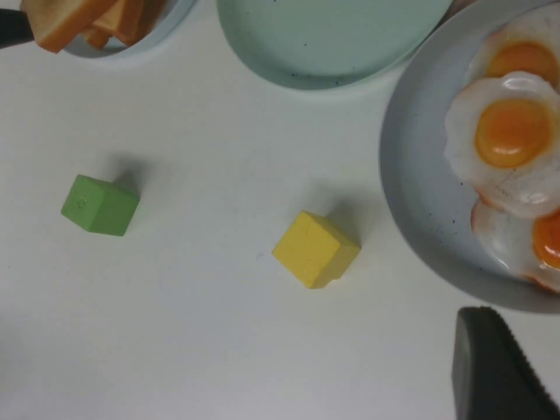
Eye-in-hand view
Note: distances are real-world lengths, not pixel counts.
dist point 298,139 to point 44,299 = 0.265 m
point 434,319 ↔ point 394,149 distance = 0.108 m
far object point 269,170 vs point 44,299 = Point 44,299
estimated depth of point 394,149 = 0.329 m
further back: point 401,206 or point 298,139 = Point 298,139
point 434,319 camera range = 0.315 m
